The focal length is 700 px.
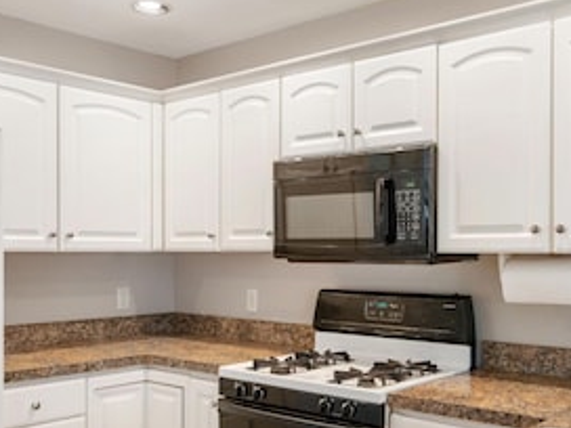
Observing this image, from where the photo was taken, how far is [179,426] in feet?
9.31

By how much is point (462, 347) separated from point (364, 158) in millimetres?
806

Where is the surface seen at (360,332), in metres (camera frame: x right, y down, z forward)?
(0.32, 0.50, 2.90)

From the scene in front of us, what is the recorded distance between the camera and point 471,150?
2.37 metres

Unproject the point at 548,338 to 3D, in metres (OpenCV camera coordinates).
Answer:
(0.96, 0.45, 2.45)

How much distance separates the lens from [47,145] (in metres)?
3.10

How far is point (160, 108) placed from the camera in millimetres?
3535

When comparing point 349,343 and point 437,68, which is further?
point 349,343

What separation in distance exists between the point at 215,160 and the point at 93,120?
58cm

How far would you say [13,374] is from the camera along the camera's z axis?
2591mm

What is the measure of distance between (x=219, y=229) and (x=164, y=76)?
1.17 m

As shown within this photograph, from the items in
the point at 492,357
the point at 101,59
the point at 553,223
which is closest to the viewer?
the point at 553,223

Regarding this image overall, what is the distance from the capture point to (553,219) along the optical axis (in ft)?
7.12

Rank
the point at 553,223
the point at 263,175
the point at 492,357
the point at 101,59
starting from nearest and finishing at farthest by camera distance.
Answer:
the point at 553,223, the point at 492,357, the point at 263,175, the point at 101,59

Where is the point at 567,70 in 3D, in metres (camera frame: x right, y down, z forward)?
(0.88, -0.44, 2.15)

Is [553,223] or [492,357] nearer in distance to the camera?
[553,223]

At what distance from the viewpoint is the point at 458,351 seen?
8.49 feet

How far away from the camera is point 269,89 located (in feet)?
9.96

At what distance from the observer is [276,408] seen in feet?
8.00

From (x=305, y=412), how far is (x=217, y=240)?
3.66 ft

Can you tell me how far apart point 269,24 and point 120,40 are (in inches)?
32.4

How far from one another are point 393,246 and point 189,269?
1.64m

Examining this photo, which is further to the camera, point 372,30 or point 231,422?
point 372,30
